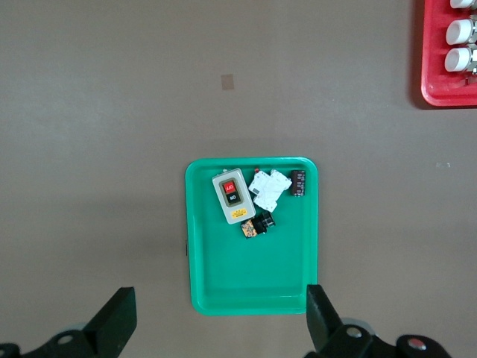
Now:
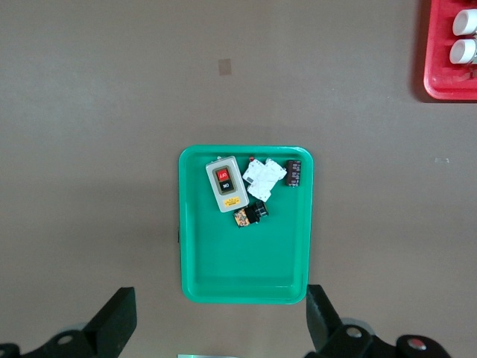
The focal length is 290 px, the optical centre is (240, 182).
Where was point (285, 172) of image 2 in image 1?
[290, 182]
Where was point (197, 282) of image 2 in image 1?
[207, 294]
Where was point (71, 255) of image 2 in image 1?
[80, 272]
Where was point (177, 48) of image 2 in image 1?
[181, 65]
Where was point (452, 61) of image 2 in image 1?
[447, 69]
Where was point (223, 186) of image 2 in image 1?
[230, 198]
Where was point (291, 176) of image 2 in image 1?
[296, 186]
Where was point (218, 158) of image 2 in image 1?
[224, 171]
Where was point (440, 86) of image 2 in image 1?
[438, 94]
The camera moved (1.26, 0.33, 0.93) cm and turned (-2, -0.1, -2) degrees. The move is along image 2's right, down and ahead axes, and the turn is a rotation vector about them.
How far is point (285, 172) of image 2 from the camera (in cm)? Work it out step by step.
In image 1: (290, 182)
Lens distortion: small
Without the rotation = (290, 182) rotated by (2, 0.1, 2) degrees = (291, 174)
Parallax in x = 291 − 285 = 6 px, too small to triangulate
Depth ≈ 55.8 cm
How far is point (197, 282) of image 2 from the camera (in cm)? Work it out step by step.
In image 1: (207, 294)
Lens distortion: small
Without the rotation = (207, 294) rotated by (2, 0.1, 2) degrees = (204, 281)
Parallax in x = 204 − 197 = 7 px, too small to triangulate
Depth ≈ 62.8 cm
